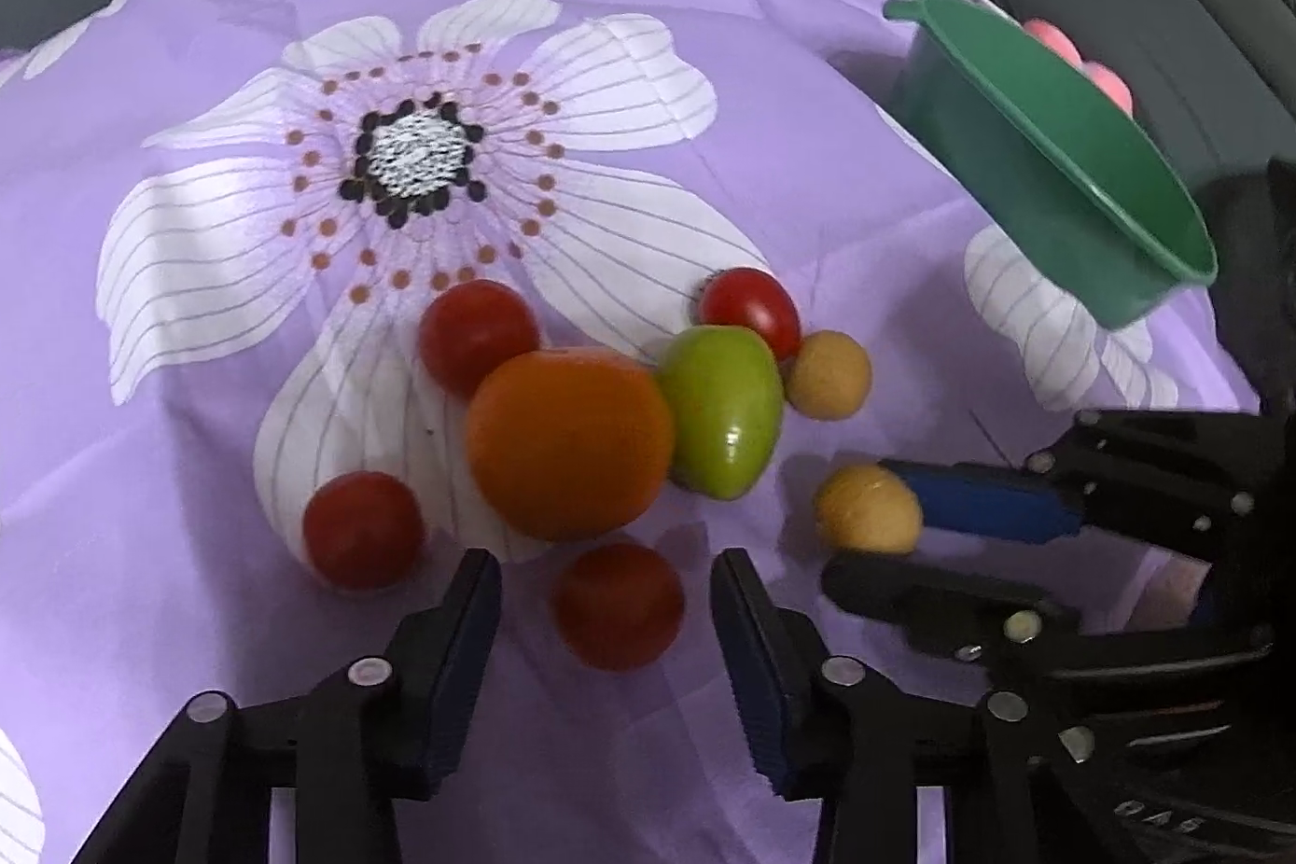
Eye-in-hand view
**Regardless of apparent size in the photo, which is smaller, the red tomato @ [361, 525] or the large orange fruit @ [574, 428]?**
The red tomato

**For moving the red tomato @ [361, 525] to the purple flowered cloth @ [154, 269], state the direction in the image: up or down.**
Up

**The purple flowered cloth @ [154, 269] is fixed in place; which horizontal direction should the red tomato @ [361, 525] be shifted to reach it?**
Left

**left or right: which way does the green fruit @ [718, 374] go to reach the red tomato @ [361, 525]?**
Left

**In the wrist camera's frame, what's the left/right, up/down and forward/back translation from the purple flowered cloth @ [154, 269] to the large orange fruit @ [574, 428]? Use centimetres. Round it.**
Right by 12 cm, down by 4 cm, back by 1 cm

